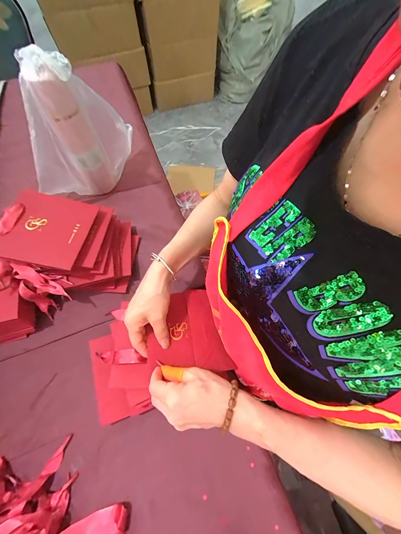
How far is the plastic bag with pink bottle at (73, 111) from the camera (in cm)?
44.0
